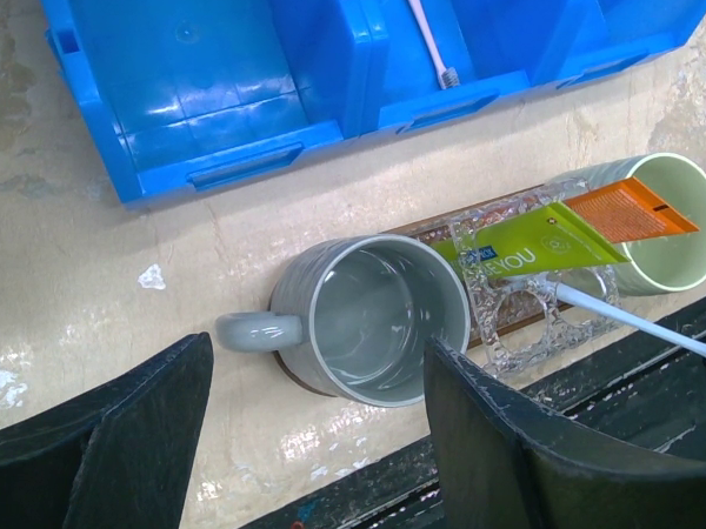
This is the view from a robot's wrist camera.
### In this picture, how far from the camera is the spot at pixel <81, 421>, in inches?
3.2 inches

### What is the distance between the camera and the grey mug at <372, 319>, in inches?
13.4 inches

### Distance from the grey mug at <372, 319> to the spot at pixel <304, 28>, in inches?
7.6 inches

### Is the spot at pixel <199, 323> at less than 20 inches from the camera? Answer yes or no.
yes

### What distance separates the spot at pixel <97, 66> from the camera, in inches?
13.0 inches

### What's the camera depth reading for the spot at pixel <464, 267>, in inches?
11.3 inches

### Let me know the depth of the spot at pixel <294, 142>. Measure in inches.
12.4 inches

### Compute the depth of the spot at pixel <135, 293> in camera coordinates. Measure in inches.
13.1 inches

